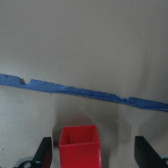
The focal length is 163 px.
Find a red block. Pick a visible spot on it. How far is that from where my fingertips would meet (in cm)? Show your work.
Where the fingertips would meet: pixel (92, 142), depth ≈ 16.0 cm
Red block: pixel (80, 145), depth ≈ 12.1 cm
Forward = object depth − fingertip depth = 12.1 − 16.0 = -3.9 cm
Right of the fingertips ≈ -1.2 cm
Down from the fingertips ≈ -1.2 cm
Total distance = √(forward² + right² + down²) = √((-3.9)² + (-1.2)² + (-1.2)²) = 4.3 cm
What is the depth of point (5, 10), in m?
0.14
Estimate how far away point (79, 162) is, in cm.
12.3
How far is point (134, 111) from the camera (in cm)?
15.1
